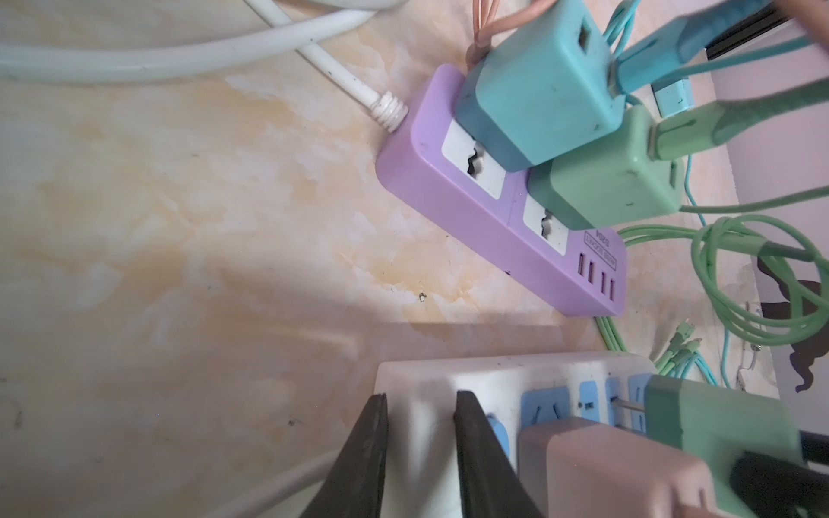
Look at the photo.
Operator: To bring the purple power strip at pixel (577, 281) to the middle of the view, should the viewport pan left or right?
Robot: right
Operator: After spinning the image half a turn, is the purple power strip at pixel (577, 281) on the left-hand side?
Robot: yes
